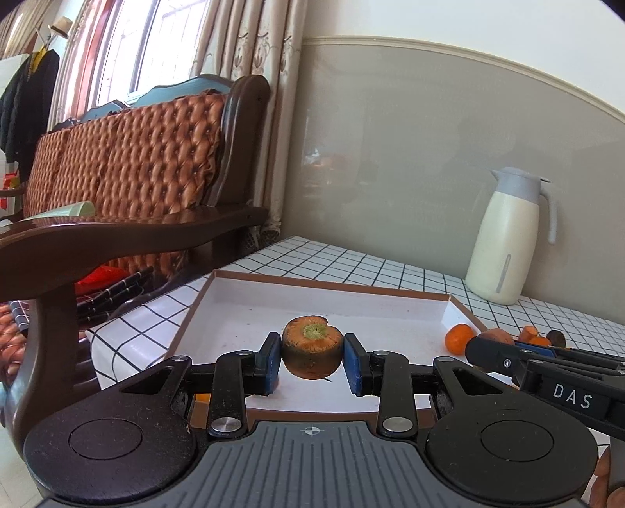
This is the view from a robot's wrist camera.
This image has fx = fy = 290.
What distance is the surface at (86, 131) from the camera at? [centimeters]
78.2 cm

What is the depth value of the surface at (139, 435)? [centimeters]
5.0 cm

how far the surface at (86, 131) from the surface at (183, 329)
[centimeters]
111.5 cm

depth from camera for the surface at (540, 320)
[centimeters]
44.6 cm

